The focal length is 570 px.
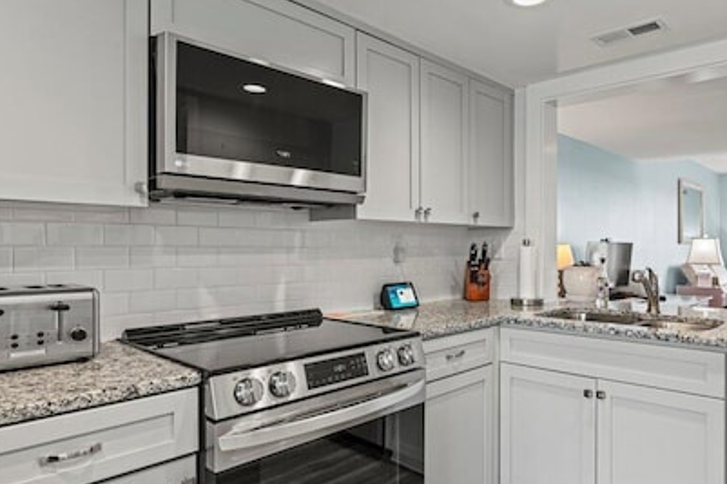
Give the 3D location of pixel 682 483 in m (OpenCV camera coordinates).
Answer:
(1.19, 0.90, 1.96)

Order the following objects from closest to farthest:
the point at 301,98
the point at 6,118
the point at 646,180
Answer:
the point at 6,118
the point at 301,98
the point at 646,180

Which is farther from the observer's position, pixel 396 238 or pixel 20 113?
pixel 396 238

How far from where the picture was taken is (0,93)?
5.27 ft

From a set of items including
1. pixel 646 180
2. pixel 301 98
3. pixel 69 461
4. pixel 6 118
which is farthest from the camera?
pixel 646 180

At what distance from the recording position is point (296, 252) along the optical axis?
8.48ft

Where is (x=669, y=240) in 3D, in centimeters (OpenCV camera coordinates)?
(434, -3, 752)

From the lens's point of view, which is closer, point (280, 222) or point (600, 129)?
point (280, 222)

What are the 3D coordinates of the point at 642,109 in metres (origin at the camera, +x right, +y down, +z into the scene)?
(2.14, -1.01, 4.10)

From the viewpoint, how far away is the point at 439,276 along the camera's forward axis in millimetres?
3251

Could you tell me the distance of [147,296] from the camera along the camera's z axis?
7.00ft

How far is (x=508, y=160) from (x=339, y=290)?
4.30ft

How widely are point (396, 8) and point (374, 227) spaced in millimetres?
1071

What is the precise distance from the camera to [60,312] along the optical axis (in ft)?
5.43

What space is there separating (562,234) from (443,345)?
3.47 metres

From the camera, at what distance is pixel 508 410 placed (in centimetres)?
254

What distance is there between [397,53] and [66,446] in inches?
79.0

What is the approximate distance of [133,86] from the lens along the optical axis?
1821 millimetres

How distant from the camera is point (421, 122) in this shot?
8.98ft

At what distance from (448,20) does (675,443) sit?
6.28ft

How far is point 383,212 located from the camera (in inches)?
100

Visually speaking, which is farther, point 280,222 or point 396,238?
point 396,238

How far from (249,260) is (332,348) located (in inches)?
29.6
